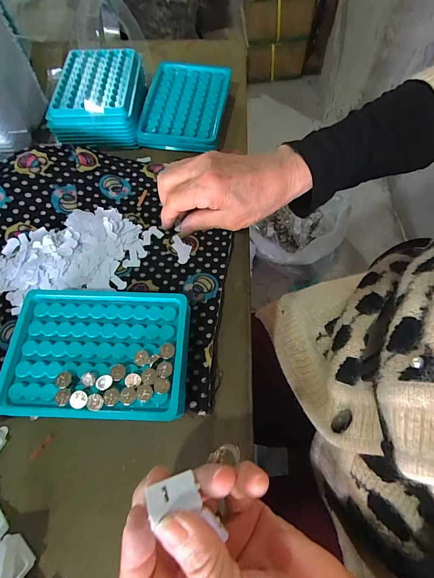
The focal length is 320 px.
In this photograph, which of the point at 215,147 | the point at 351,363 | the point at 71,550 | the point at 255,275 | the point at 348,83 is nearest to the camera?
the point at 71,550

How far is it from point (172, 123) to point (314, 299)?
275 mm

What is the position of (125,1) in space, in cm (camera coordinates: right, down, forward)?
(-37.1, -117.3, 128.9)

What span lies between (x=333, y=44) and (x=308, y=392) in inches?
60.42

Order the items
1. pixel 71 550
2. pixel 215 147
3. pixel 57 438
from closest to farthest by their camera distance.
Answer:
pixel 71 550, pixel 57 438, pixel 215 147

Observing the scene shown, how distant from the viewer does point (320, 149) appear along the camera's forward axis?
0.28 metres

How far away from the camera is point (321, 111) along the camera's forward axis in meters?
1.45

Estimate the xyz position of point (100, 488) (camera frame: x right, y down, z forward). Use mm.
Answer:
(-85, 146, 231)

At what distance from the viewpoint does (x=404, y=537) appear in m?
0.23

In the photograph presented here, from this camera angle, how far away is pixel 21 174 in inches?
12.34

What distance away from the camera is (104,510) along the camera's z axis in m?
0.23

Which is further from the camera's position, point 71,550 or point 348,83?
point 348,83

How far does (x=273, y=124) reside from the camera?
1456 mm

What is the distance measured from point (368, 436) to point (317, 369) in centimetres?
9.4

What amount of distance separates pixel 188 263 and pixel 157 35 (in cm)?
155.7

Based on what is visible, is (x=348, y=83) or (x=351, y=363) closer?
(x=351, y=363)

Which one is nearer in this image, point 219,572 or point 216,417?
point 219,572

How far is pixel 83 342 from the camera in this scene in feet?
0.80

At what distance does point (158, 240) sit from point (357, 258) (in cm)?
102.2

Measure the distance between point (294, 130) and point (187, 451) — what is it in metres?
1.51

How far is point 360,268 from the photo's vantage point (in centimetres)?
117.3

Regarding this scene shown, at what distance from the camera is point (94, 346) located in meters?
0.24

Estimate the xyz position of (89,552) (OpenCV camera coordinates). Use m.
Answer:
(-0.087, 0.180, 0.217)
